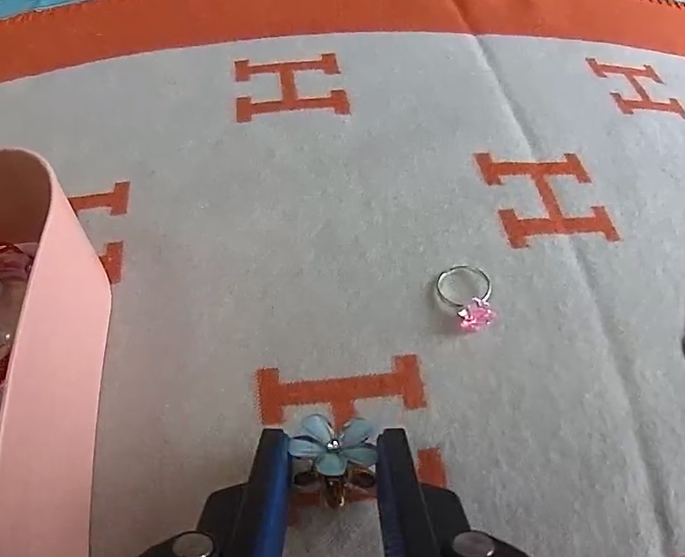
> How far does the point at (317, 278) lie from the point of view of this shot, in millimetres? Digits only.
156
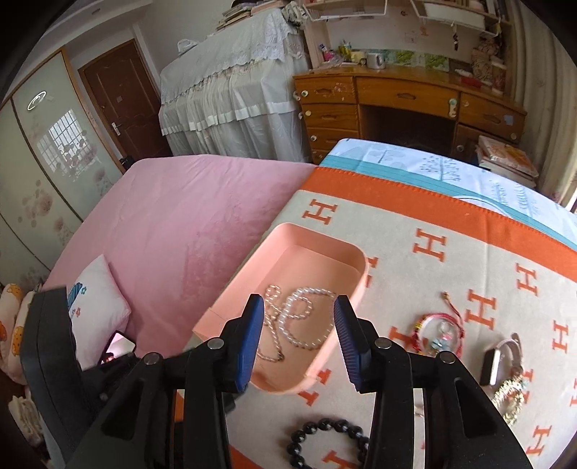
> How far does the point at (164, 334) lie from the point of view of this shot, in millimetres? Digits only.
426
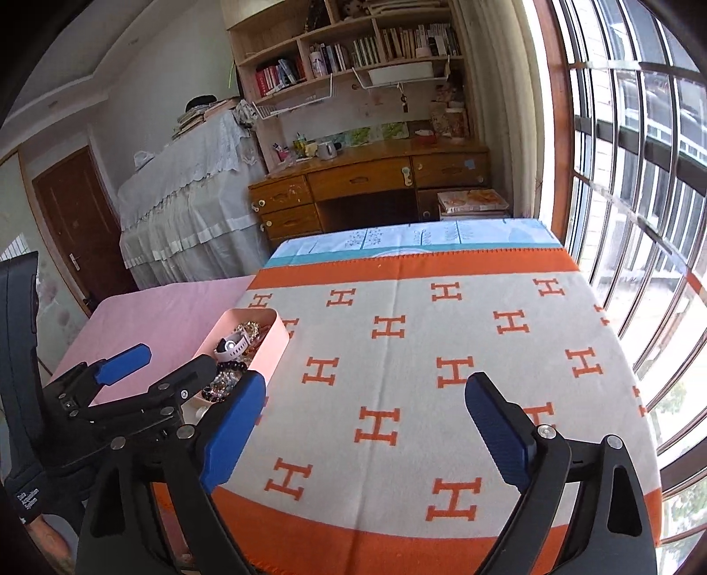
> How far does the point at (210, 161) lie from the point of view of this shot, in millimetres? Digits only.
1263
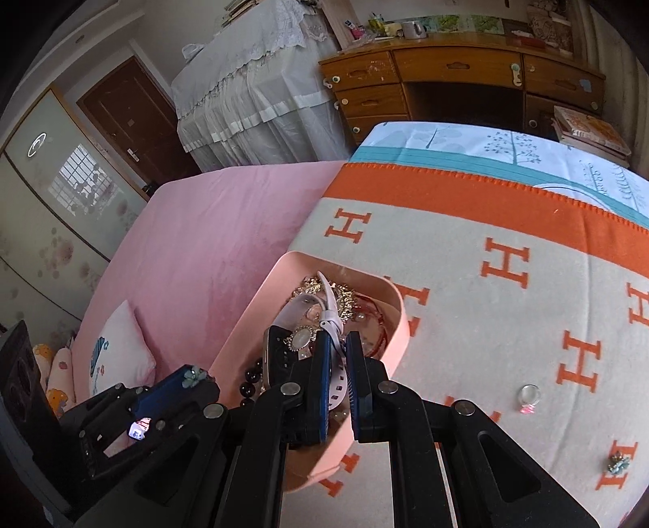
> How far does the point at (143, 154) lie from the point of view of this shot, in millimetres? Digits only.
2132
